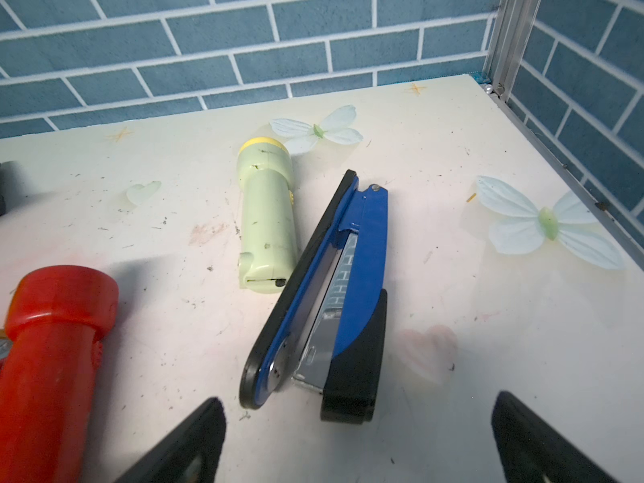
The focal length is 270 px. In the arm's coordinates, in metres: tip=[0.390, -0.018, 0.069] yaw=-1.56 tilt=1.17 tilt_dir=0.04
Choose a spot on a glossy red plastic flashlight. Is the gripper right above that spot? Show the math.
Glossy red plastic flashlight: pixel (31, 433)
Spot straight below the gripper: (360, 434)
Gap right in the image ≈ -0.138 m
Gap up in the image ≈ -0.005 m
Image right, in the arm's axes = (cos(yaw), sin(yaw)) = (cos(-1.56), sin(-1.56)) = (0.011, -1.000)
Image up, in the arm's axes = (-sin(yaw), cos(yaw)) = (1.000, 0.011)
Move = gap right × image right + gap up × image up = -0.138 × (0.011, -1.000) + (-0.005) × (1.000, 0.011) = (-0.007, 0.138) m
Goal = tip + move = (0.390, -0.018) + (-0.007, 0.138) = (0.383, 0.120) m
Length of the move = √((-0.007)² + 0.138²) = 0.138 m
Lined up (within 0.02 m)? 0.138 ≥ 0.02, so no
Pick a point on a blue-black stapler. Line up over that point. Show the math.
Blue-black stapler: pixel (329, 358)
Spot straight below the gripper: (360, 434)
Gap right in the image ≈ -0.013 m
Gap up in the image ≈ 0.024 m
Image right, in the arm's axes = (cos(yaw), sin(yaw)) = (cos(-1.56), sin(-1.56)) = (0.011, -1.000)
Image up, in the arm's axes = (-sin(yaw), cos(yaw)) = (1.000, 0.011)
Move = gap right × image right + gap up × image up = -0.013 × (0.011, -1.000) + 0.024 × (1.000, 0.011) = (0.024, 0.013) m
Goal = tip + move = (0.390, -0.018) + (0.024, 0.013) = (0.414, -0.005) m
Length of the move = √(0.024² + 0.013²) = 0.027 m
Lined up to begin with (within 0.02 m)? 0.027 ≥ 0.02, so no
